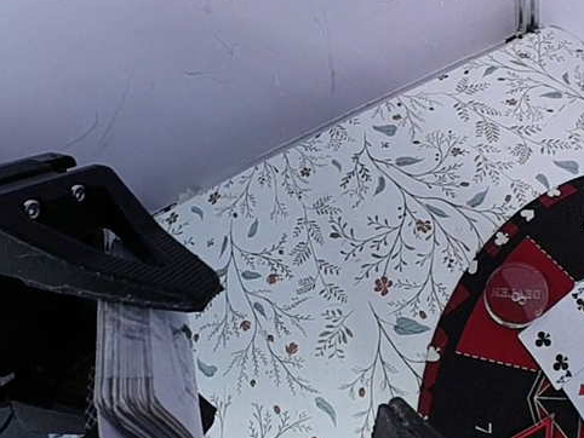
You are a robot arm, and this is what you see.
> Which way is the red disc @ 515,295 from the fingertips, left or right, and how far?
About 23.0 centimetres to the right, I think.
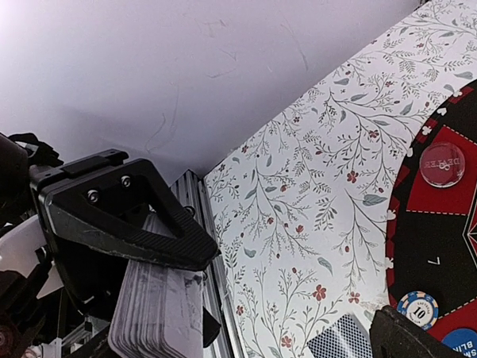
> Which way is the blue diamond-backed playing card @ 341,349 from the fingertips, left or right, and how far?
About 9.7 centimetres to the right, I think.
